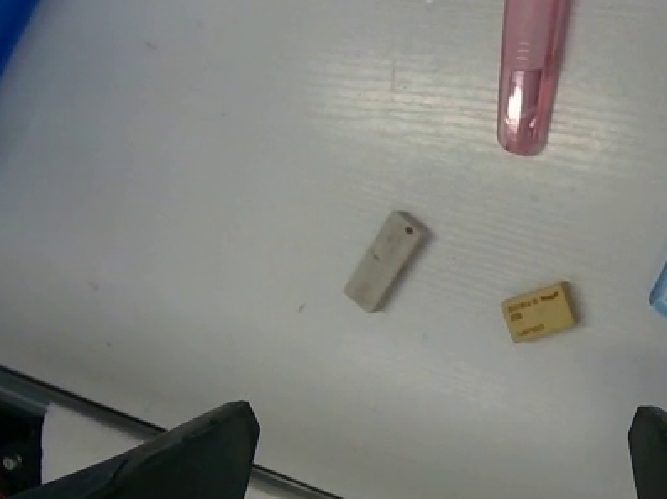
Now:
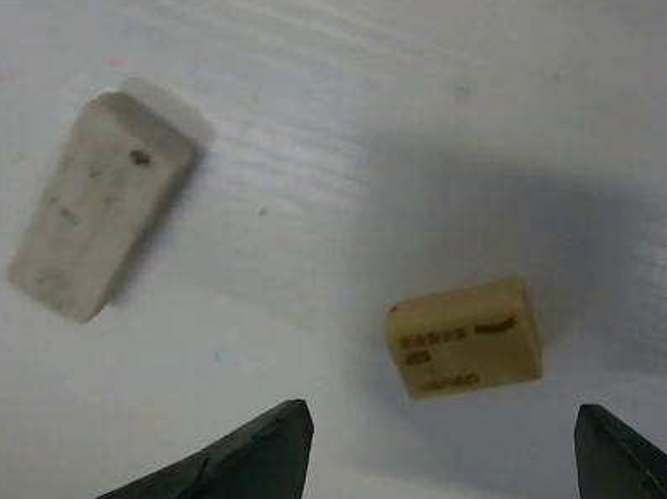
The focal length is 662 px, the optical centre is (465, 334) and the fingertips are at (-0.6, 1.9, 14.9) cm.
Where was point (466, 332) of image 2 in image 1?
[537, 300]
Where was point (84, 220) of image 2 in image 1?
[382, 259]
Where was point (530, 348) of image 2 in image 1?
[567, 307]
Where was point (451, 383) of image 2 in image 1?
[531, 331]
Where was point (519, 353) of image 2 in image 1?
[563, 311]
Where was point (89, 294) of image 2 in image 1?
[377, 294]
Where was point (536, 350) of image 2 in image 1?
[571, 309]
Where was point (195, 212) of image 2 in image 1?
[425, 262]
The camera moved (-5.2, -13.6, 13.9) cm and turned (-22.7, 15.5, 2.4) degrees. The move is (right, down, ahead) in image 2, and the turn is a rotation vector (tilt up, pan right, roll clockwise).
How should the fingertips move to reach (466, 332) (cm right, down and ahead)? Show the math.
In image 1: (537, 300)
Lens distortion: small
Corrected for the turn = (537, 300) rotated by (22.7, -15.5, -2.4) degrees = (344, 14)
Parallax in y = 14 − 332 = -318 px
Pixels from centre = 14 − 334 = -320 px
Depth = (focal length × move down − pixels from centre × move ahead) ÷ parallax = (662 × (-13.6) − (-320) × 13.9) ÷ (-318) = (-9003.2 − (-4448)) ÷ (-318) = -4555.2 ÷ (-318) = 14.3 cm
Right of the camera = (x − centre x) × depth ÷ focal length = (466 − 465) × 14.3 ÷ 662 = 0.0 cm
Down from the camera = (y − centre y) × depth ÷ focal length = (332 − 334) × 14.3 ÷ 662 = 0.0 cm
From the fingertips = (right, down, depth) − fingertips = (0.0, 0.0, 14.3) − (-0.6, 1.9, 14.9) = (0.6, -1.9, -0.6) cm
Between the fingers? maybe
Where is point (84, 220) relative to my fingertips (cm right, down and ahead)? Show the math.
In image 1: (382, 259)
Lens distortion: small
Corrected for the turn = (382, 259) rotated by (22.7, -15.5, -2.4) degrees = (149, -48)
Parallax in y = -48 − 220 = -268 px
Pixels from centre = -48 − 334 = -382 px
Depth = (focal length × move down − pixels from centre × move ahead) ÷ parallax = (662 × (-13.6) − (-382) × 13.9) ÷ (-268) = (-9003.2 − (-5309.8)) ÷ (-268) = -3693.4 ÷ (-268) = 13.8 cm
Right of the camera = (x − centre x) × depth ÷ focal length = (84 − 465) × 13.8 ÷ 662 = -7.9 cm
Down from the camera = (y − centre y) × depth ÷ focal length = (220 − 334) × 13.8 ÷ 662 = -2.4 cm
From the fingertips = (right, down, depth) − fingertips = (-7.9, -2.4, 13.8) − (-0.6, 1.9, 14.9) = (-7.3, -4.3, -1.1) cm
Between the fingers? no
